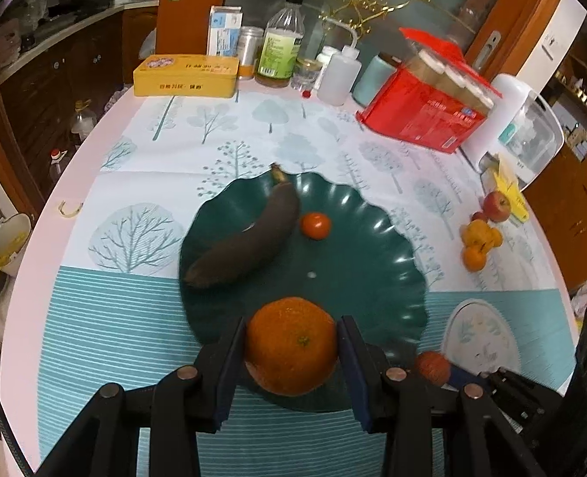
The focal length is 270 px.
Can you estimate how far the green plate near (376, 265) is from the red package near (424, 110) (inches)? The distance is about 13.2 in.
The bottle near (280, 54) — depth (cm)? I'd estimate 41.0 cm.
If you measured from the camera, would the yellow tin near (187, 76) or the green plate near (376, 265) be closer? It's the green plate.
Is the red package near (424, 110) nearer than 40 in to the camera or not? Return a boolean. True
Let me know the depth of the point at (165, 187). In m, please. It's 0.267 m away.
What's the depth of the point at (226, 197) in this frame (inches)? Looks like 9.9 in.
